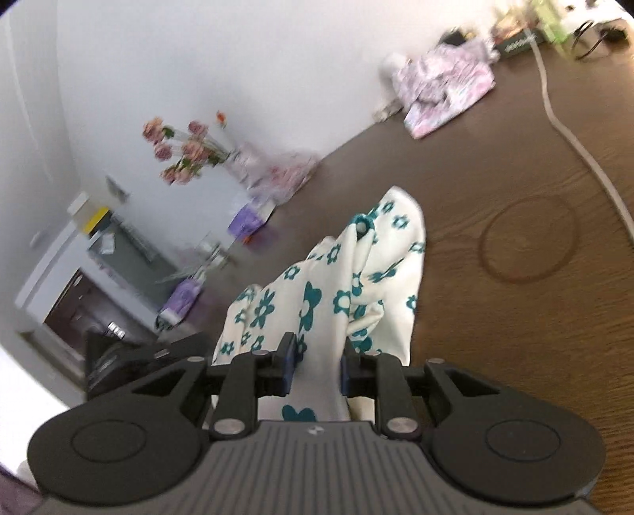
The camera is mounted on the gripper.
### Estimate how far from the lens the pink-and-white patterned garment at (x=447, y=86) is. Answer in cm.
Roughly 36.9 centimetres

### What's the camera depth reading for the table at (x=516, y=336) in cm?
Roughly 12.8 centimetres

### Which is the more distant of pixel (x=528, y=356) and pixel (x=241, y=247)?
Pixel (x=241, y=247)

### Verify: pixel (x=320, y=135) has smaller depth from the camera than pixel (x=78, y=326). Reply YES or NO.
YES

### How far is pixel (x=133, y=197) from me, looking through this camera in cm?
Roughly 193.0 centimetres

